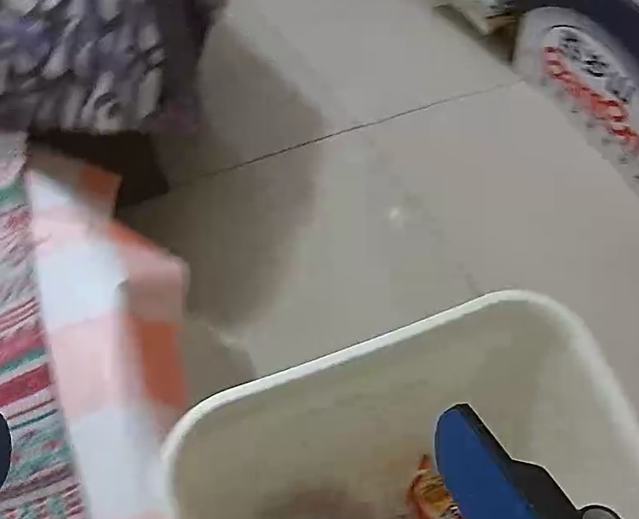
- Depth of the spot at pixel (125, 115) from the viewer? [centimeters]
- 45 centimeters
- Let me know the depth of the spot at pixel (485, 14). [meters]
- 0.78 meters
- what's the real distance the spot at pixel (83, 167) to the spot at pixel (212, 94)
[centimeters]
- 35 centimeters
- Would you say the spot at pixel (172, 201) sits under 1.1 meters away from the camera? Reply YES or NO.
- YES
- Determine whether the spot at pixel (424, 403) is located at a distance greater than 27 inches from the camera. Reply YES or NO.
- NO
